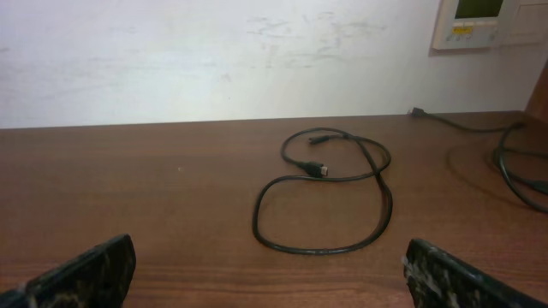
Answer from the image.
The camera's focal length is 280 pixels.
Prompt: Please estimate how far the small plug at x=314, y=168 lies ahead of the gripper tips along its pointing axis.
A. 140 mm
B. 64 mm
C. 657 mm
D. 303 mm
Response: D. 303 mm

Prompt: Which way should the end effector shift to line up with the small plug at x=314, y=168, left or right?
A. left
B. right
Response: B. right

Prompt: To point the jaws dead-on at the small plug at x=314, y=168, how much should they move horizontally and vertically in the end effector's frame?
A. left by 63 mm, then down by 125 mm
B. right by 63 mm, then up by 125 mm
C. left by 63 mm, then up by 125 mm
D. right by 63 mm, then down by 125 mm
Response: D. right by 63 mm, then down by 125 mm

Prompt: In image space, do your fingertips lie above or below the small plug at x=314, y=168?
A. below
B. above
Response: A. below

